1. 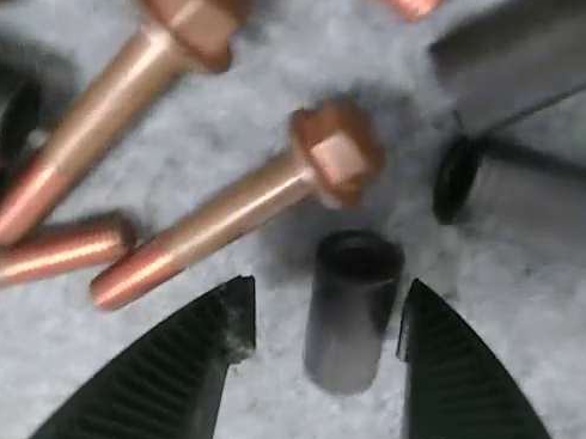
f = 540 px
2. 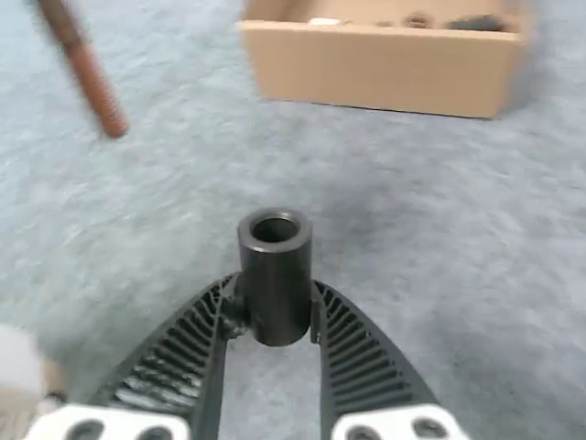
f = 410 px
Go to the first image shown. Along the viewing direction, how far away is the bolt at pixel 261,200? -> 10.4 cm.
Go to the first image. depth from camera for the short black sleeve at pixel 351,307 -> 11.2 cm.
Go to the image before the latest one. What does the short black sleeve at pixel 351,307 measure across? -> 1.8 cm.
